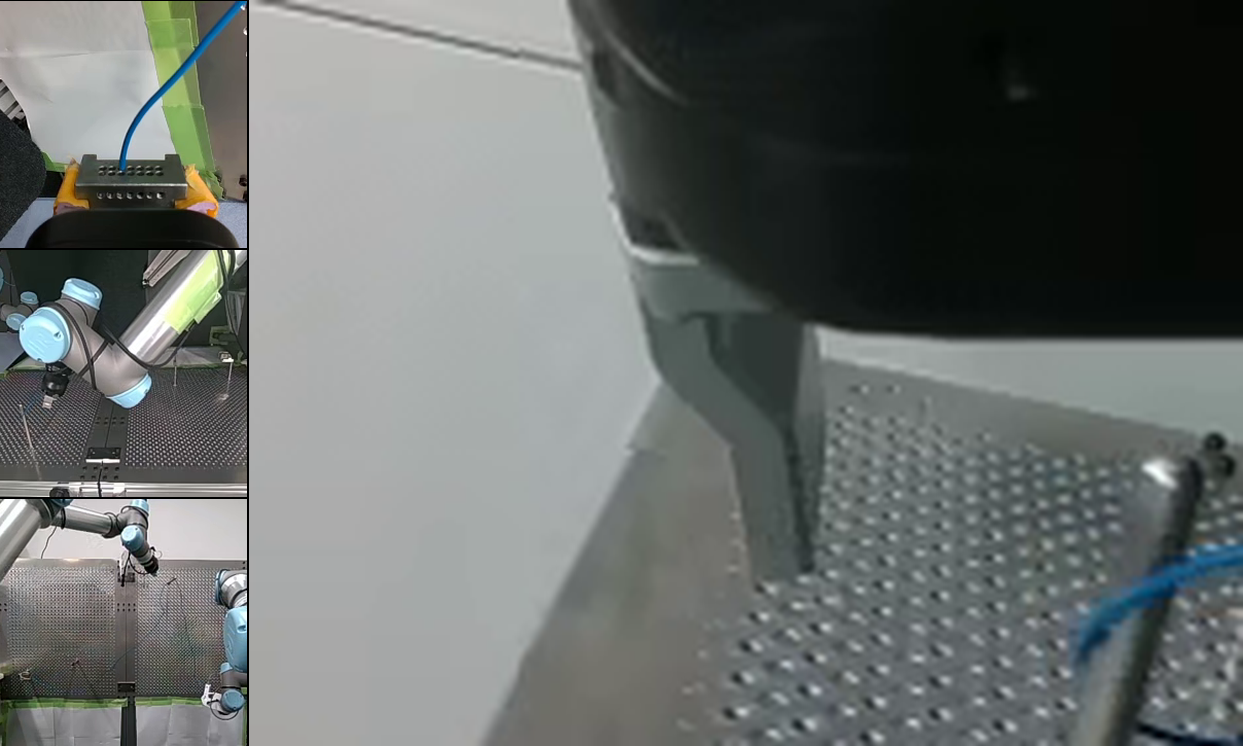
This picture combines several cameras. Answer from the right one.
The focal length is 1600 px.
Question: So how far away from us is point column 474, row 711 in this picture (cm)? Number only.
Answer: 141.0

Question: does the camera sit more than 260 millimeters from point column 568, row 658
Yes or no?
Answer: yes

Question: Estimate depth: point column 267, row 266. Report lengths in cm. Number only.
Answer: 128.5

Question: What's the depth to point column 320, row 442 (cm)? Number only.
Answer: 133.4

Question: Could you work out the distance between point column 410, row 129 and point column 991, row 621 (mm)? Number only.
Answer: 808

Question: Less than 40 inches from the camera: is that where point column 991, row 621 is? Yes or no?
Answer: yes

